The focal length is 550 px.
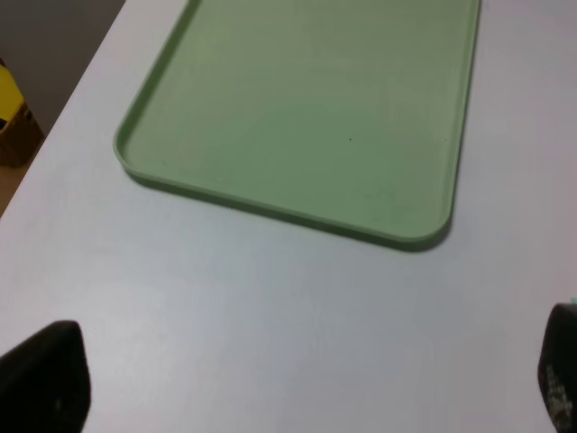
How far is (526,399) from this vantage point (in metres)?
0.35

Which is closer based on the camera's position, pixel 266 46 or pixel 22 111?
pixel 266 46

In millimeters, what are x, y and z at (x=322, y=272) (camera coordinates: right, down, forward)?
(25, 43, 391)

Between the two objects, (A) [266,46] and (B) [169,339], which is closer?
(B) [169,339]

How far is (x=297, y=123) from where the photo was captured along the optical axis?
1.505 ft

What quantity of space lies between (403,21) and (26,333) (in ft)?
1.37

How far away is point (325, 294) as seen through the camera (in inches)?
15.05

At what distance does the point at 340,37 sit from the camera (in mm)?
513

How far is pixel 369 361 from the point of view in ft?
1.18

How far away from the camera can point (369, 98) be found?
473mm

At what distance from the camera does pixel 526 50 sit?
1.678 feet

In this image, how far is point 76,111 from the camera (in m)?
0.47

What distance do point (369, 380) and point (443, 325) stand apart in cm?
6.4

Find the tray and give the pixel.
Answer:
(306, 108)

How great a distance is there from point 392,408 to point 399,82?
0.908ft

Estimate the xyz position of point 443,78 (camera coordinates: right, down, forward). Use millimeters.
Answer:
(137, -119, 487)

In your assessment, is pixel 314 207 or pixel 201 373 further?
pixel 314 207

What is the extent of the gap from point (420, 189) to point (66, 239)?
0.27 metres
